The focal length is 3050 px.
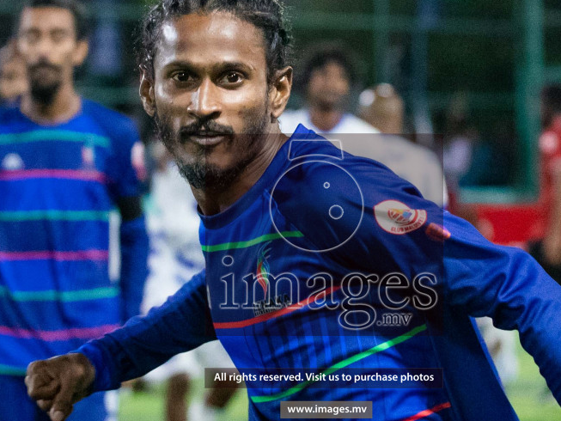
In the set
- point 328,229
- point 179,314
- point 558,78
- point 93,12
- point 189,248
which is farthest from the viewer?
point 558,78

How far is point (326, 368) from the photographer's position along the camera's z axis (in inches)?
216

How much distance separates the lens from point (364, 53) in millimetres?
59124

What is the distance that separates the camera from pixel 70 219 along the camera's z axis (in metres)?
10.4

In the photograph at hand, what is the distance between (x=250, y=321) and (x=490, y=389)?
0.48 m

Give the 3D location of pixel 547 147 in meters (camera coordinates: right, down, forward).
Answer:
(1.88, -0.44, 21.43)

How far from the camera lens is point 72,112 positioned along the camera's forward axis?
10.6 metres

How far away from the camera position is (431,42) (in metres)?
60.3

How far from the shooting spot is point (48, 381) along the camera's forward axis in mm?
6224

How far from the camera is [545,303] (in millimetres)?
5086

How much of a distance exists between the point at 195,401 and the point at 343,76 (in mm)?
3918

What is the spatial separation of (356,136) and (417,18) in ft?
163

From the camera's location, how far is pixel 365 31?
192ft

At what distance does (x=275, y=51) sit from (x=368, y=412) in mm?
738

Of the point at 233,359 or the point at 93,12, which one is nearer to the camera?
the point at 233,359

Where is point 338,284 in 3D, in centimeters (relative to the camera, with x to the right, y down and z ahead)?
(10, 13, 543)

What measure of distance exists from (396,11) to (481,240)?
54.2 metres

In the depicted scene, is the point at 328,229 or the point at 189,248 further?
the point at 189,248

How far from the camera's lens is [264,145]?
562 centimetres

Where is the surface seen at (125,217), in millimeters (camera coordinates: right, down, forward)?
(-552, 26, 10886)

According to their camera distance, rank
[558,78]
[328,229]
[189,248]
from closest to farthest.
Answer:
[328,229] → [189,248] → [558,78]

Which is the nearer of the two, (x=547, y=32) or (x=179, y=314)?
(x=179, y=314)

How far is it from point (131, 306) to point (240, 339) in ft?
16.9
